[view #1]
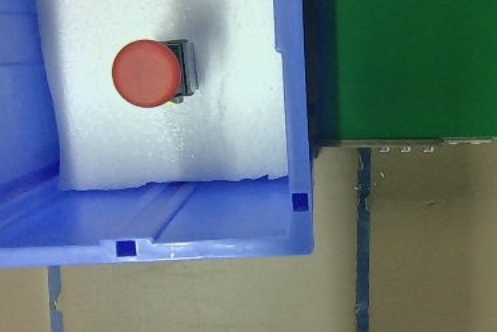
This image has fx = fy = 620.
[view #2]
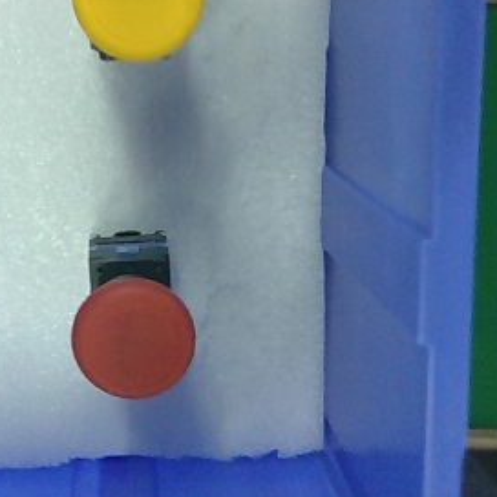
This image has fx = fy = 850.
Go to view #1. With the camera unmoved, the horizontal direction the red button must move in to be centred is right.
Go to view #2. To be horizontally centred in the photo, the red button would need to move right.
